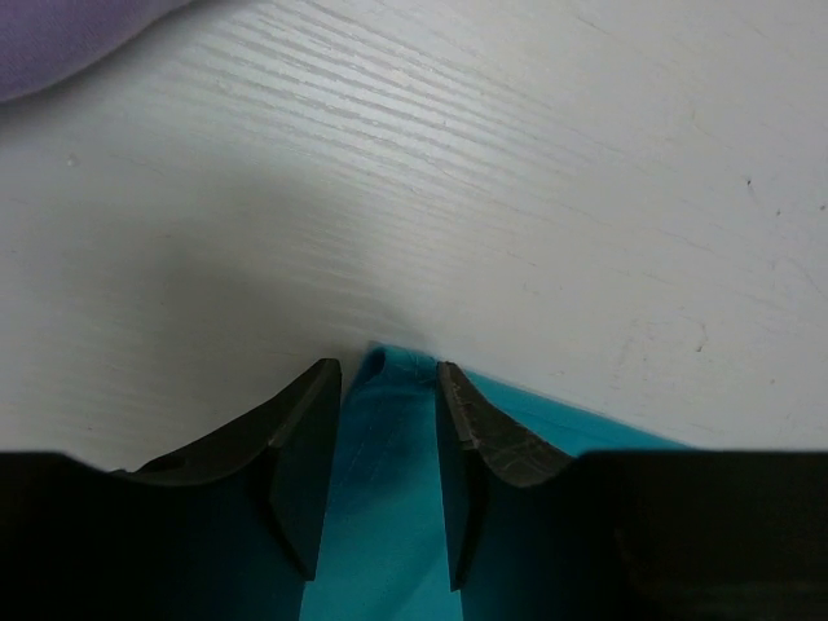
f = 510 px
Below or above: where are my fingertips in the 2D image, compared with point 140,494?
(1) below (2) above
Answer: 2
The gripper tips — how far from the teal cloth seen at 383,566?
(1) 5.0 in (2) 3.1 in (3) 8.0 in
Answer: 2
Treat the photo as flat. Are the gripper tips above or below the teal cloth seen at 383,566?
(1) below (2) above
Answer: 2
